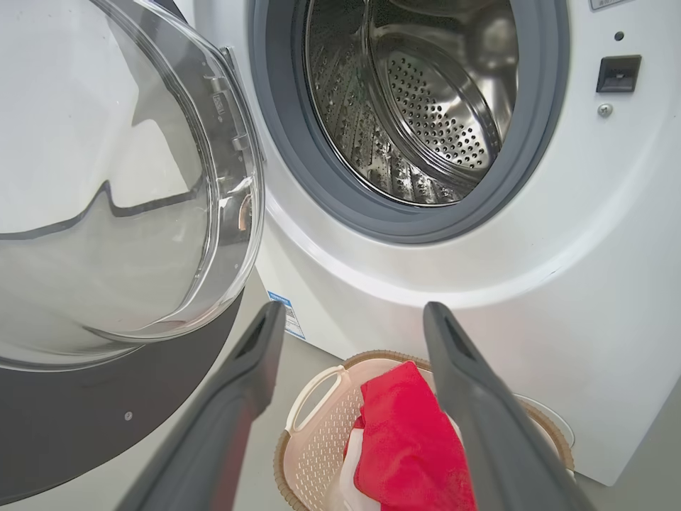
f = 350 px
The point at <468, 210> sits 0.335 m from the camera.
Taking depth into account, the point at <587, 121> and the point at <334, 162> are 0.315 m apart.
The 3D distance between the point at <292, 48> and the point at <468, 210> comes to 0.288 m.
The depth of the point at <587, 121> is 0.240 m.
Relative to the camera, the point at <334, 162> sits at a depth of 0.492 m.
